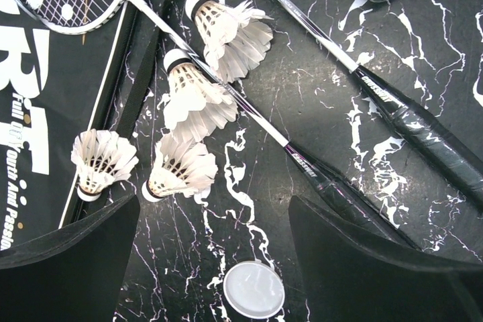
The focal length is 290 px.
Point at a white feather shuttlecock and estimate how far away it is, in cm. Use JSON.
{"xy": [200, 107], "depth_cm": 23.4}
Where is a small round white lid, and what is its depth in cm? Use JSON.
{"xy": [254, 292], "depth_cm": 31.5}
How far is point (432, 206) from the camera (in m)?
0.249
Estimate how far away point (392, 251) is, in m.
0.077
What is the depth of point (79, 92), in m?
0.325
